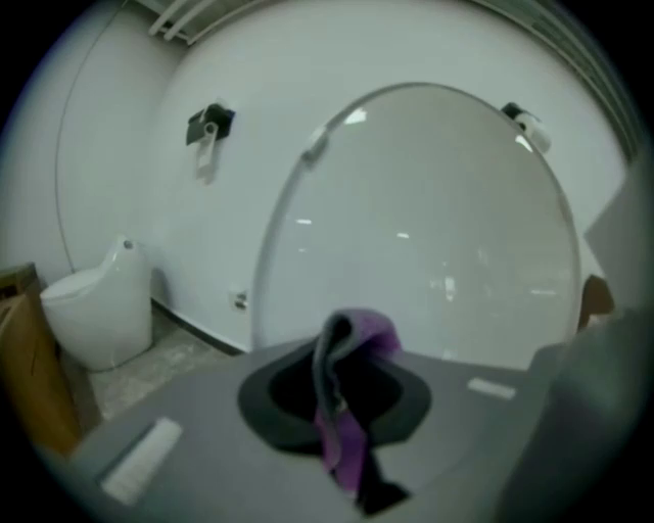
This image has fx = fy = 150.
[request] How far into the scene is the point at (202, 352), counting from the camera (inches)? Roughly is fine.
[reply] 23 in
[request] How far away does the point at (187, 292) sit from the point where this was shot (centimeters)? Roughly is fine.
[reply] 62 cm
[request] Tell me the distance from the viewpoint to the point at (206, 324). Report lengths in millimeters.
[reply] 626 mm
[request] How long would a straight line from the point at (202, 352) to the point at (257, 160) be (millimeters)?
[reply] 919 mm
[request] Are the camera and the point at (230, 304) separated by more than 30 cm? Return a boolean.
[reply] true
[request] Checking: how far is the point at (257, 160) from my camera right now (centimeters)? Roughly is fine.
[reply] 42 cm
